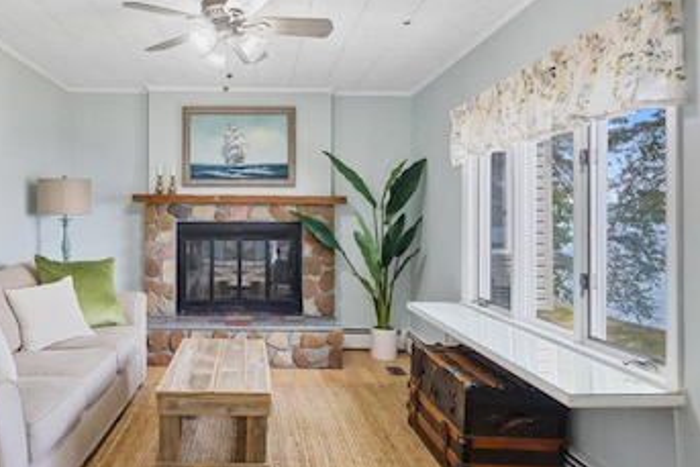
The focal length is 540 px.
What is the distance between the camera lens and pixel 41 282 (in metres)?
3.45

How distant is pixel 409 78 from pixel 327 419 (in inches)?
118

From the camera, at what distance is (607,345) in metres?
2.70

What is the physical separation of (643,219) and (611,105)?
0.48 metres

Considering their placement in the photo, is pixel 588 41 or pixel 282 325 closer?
pixel 588 41

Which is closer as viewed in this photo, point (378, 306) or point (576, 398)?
point (576, 398)

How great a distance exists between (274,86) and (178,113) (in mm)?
939

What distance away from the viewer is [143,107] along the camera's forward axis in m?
4.91

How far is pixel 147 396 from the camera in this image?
361cm

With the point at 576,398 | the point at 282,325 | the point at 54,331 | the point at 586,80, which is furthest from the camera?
the point at 282,325

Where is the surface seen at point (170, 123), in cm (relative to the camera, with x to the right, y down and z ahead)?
(-173, -104, 488)

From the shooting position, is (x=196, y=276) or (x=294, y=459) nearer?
(x=294, y=459)

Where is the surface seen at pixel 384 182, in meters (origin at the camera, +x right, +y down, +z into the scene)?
(0.27, -0.49, 5.41)

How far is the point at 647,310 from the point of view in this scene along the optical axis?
245 cm

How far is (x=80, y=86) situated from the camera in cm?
468

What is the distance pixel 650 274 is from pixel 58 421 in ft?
8.06

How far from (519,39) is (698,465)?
228 cm

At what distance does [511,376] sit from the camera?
2883 mm

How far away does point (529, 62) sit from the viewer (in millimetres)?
3196

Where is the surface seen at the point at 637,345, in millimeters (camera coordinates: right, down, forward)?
(1148, 468, 2519)

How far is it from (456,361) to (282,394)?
54.2 inches

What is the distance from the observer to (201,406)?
2.31m

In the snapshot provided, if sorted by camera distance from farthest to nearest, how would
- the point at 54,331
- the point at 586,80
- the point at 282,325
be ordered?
1. the point at 282,325
2. the point at 54,331
3. the point at 586,80
